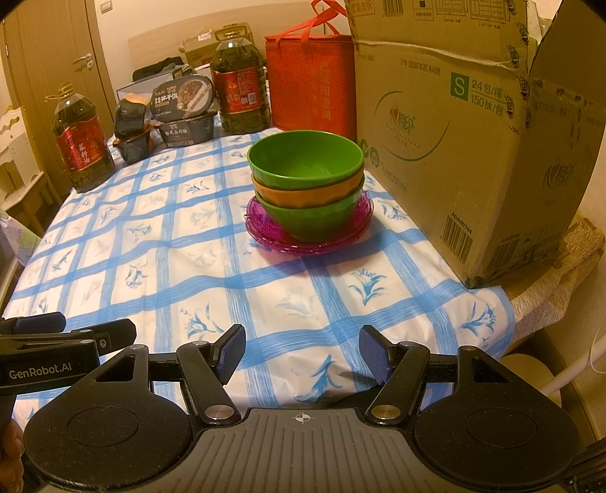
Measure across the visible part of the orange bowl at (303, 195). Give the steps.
True size ≈ 12.1 cm
Edge pixels: (259, 192), (358, 188)
Apparent size = sqrt((358 - 259)^2 + (192 - 188)^2) = 99 px
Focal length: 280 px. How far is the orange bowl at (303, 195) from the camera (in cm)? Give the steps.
Depth = focal length * true size / apparent size = 280 * 12.1 / 99 = 34.2 cm
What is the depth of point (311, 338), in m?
0.306
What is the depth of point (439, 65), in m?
0.238
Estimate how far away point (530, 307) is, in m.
0.302
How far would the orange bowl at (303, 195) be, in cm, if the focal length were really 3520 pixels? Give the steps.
Depth = focal length * true size / apparent size = 3520 * 12.1 / 99 = 430.2 cm
